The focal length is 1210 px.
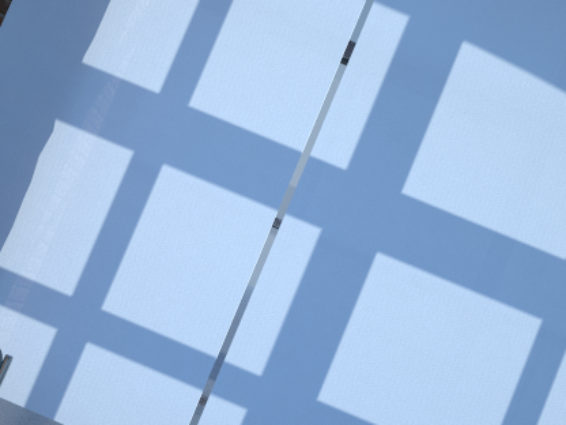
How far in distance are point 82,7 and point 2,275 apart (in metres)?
1.11

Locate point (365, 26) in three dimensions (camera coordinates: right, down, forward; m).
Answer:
(0.33, -0.74, 4.81)

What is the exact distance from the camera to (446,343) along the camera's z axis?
184 inches

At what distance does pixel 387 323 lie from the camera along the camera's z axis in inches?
184

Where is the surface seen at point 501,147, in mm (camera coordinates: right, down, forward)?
(857, -254, 4753)

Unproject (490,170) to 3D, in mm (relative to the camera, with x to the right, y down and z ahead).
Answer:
(813, -163, 4744)

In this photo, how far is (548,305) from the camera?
184 inches

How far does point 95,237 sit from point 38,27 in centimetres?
88

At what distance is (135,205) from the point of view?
473 centimetres

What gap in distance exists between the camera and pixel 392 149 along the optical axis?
15.6ft

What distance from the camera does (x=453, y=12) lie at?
15.8ft

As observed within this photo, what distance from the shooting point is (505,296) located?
15.4ft

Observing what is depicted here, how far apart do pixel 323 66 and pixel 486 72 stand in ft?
2.12

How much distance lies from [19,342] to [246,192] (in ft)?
3.48

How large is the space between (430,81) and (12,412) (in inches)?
96.9

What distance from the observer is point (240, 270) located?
4.70 metres

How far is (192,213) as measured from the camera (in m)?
4.72

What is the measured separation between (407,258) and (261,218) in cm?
59
